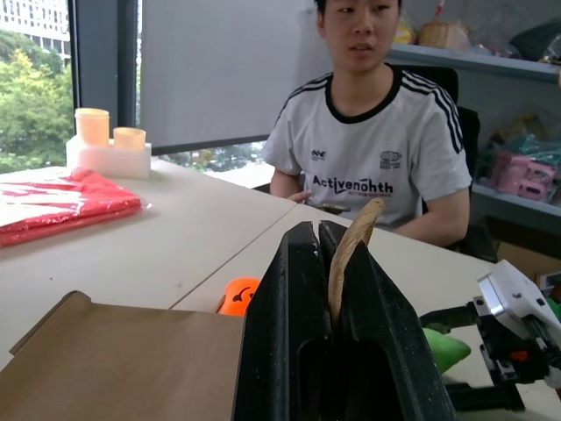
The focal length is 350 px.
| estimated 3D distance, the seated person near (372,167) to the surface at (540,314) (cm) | 62.0 |
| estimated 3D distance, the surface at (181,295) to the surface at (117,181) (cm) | 37.4 |
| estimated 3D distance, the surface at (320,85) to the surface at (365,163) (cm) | 23.1 |
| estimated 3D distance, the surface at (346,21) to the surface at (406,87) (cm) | 20.3 |
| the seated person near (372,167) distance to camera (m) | 0.820 |
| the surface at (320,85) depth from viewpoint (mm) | 864 |
